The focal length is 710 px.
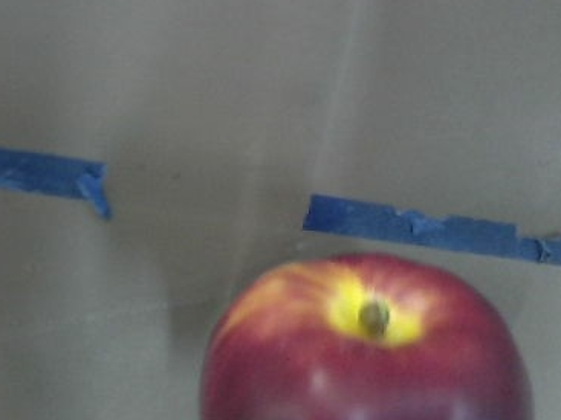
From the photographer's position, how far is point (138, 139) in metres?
0.165

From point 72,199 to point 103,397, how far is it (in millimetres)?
57

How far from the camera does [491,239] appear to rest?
0.193 m

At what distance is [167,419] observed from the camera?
19.3cm

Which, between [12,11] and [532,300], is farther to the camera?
[532,300]

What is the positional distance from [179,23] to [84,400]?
0.101 meters

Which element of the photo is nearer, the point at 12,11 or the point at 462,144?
the point at 12,11

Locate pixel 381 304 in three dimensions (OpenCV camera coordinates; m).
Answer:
(0.021, 0.020, 0.148)

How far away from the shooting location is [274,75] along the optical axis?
0.166 meters

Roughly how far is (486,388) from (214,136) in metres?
0.082

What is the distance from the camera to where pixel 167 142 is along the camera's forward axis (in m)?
0.166

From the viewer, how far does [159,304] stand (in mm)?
180

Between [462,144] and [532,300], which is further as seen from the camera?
[532,300]

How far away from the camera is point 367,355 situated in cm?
13.7

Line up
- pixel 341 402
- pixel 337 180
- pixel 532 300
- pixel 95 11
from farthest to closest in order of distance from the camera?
1. pixel 532 300
2. pixel 337 180
3. pixel 95 11
4. pixel 341 402

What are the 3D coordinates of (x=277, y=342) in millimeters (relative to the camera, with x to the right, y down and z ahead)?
(-1, 27, 141)

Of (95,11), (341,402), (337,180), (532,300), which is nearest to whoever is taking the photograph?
(341,402)

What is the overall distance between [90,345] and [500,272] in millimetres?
112

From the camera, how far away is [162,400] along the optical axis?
0.191 metres

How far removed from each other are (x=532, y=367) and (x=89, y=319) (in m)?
0.128

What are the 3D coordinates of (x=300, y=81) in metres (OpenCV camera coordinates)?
(0.005, -0.030, 0.167)

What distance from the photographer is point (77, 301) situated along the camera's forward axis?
0.176m

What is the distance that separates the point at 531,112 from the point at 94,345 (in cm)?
12.6
